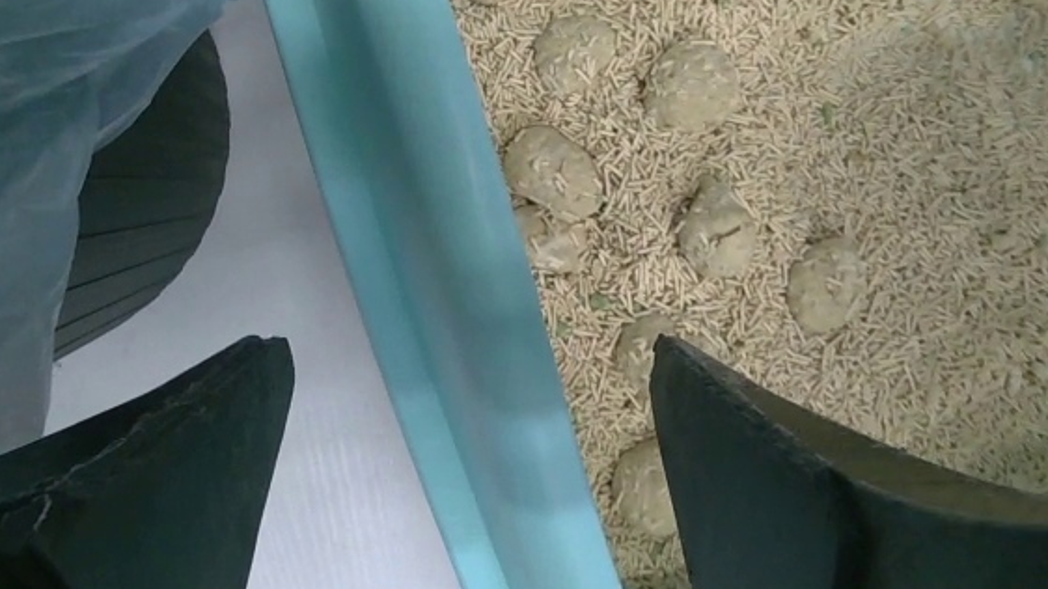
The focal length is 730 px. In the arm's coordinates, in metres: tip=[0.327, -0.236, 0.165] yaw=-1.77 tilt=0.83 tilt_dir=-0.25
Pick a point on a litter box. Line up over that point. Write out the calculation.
Litter box: pixel (383, 88)
Spot straight below the gripper: (464, 347)
Offset right in the picture: about -0.017 m
Offset up in the picture: about 0.053 m
Picture right, in the arm's axes = (cos(yaw), sin(yaw)) = (cos(-1.77), sin(-1.77)) = (-0.198, -0.980)
Picture up, in the arm's axes = (-sin(yaw), cos(yaw)) = (0.980, -0.198)
Move = offset right * picture right + offset up * picture up = -0.017 * (-0.198, -0.980) + 0.053 * (0.980, -0.198) = (0.055, 0.006) m
New position = tip + move = (0.327, -0.236) + (0.055, 0.006) = (0.382, -0.230) m
Length of the move = sqrt(0.055^2 + 0.006^2) = 0.055 m
Lined up before moving (within 0.02 m)? 0.055 >= 0.02, so no
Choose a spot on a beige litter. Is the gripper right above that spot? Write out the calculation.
Beige litter: pixel (881, 2)
Spot straight below the gripper: (464, 347)
Offset right in the picture: about 0.164 m
Offset up in the picture: about 0.111 m
Picture right, in the arm's axes = (cos(yaw), sin(yaw)) = (cos(-1.77), sin(-1.77)) = (-0.198, -0.980)
Picture up, in the arm's axes = (-sin(yaw), cos(yaw)) = (0.980, -0.198)
Move = offset right * picture right + offset up * picture up = 0.164 * (-0.198, -0.980) + 0.111 * (0.980, -0.198) = (0.076, -0.183) m
New position = tip + move = (0.327, -0.236) + (0.076, -0.183) = (0.403, -0.419) m
Length of the move = sqrt(0.076^2 + (-0.183)^2) = 0.198 m
Lined up (within 0.02 m)? 0.198 >= 0.02, so no
